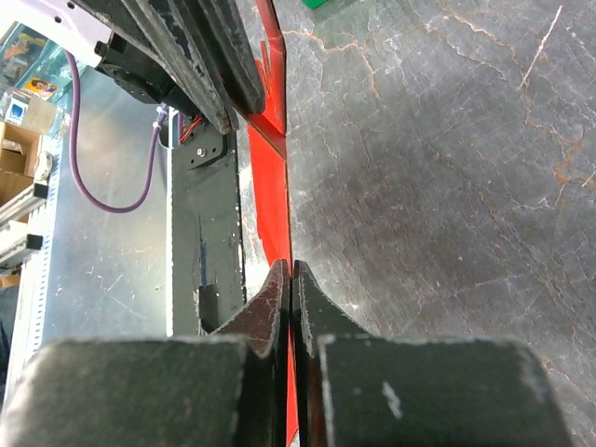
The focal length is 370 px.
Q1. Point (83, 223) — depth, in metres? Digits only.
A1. 0.62

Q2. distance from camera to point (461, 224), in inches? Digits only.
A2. 11

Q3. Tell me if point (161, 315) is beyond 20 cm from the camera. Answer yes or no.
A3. Yes.

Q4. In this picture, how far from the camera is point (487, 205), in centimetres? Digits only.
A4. 28

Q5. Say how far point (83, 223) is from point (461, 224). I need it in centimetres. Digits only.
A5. 60

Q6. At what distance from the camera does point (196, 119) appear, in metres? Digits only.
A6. 0.48

